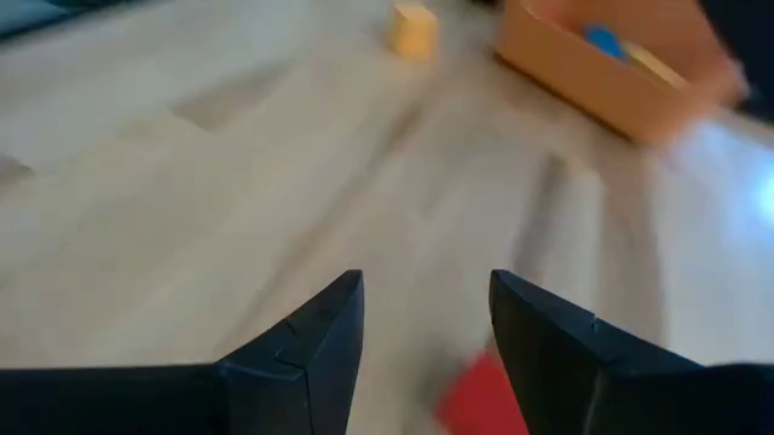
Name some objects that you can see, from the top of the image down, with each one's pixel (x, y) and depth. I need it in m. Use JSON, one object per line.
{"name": "yellow wooden block", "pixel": [414, 33], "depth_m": 0.315}
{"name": "orange box", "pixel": [542, 39], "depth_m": 0.318}
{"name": "red block", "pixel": [481, 400], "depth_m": 0.159}

